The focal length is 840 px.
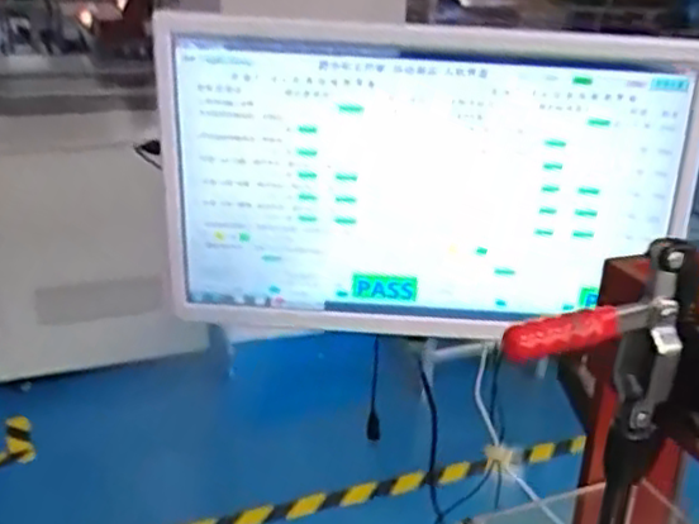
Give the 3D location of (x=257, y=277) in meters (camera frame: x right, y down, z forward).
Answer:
(-0.080, 0.014, 0.740)

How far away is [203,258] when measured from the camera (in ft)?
2.427

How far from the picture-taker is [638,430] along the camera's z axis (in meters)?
0.443

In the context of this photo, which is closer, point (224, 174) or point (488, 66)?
point (488, 66)

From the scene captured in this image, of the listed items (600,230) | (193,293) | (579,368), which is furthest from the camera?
(579,368)

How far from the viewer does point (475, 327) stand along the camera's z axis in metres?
0.731

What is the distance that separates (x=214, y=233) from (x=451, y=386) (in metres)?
1.441

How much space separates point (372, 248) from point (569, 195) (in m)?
0.170

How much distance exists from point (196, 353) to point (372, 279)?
199.2 centimetres

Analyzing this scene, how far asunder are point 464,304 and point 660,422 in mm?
305

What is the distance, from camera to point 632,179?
661 mm

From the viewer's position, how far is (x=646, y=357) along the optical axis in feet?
1.402

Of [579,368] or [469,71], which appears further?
[579,368]

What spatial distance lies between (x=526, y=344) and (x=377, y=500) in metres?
1.712

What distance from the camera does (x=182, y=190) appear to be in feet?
2.346

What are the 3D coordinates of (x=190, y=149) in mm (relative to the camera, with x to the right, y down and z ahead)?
(-129, -91, 700)

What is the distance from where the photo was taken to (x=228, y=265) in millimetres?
739

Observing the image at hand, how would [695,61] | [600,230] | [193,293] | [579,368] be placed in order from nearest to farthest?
[695,61] → [600,230] → [193,293] → [579,368]

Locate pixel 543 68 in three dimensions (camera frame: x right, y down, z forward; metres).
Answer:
(0.146, -0.145, 0.627)

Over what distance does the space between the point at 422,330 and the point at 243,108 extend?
24.1 cm

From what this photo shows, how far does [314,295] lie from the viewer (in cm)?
74.3

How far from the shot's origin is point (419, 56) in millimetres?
641

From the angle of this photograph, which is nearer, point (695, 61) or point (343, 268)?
point (695, 61)
